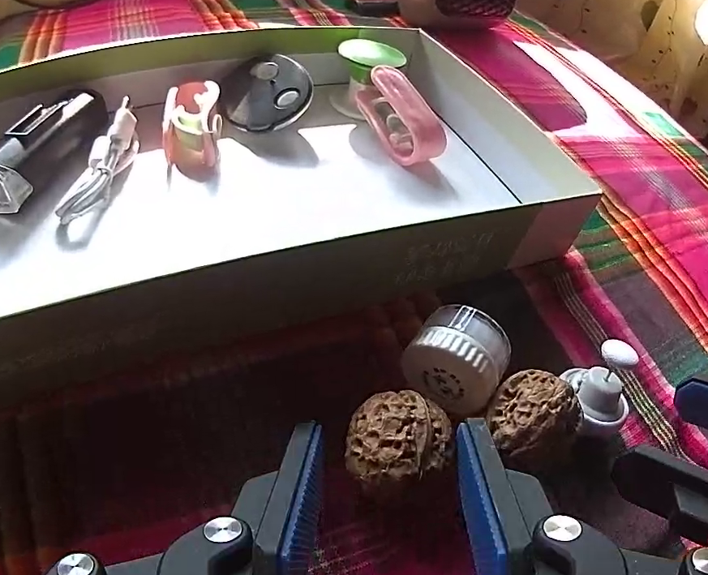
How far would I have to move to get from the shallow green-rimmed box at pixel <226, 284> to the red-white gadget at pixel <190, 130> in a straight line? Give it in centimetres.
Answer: Around 9.5 cm.
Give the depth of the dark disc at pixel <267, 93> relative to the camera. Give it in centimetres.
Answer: Around 20.9 cm.
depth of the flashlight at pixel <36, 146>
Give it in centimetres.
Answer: Around 16.0 cm.
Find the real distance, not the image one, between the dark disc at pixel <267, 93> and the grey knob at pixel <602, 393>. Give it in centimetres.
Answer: Around 18.0 cm.
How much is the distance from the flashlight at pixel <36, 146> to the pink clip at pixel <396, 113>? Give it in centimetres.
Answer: Around 15.0 cm.
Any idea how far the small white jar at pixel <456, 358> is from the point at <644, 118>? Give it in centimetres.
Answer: Around 34.3 cm.
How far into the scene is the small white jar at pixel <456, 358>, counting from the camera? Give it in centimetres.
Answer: Around 12.6 cm.
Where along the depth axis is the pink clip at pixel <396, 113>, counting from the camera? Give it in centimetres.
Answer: Around 20.5 cm.
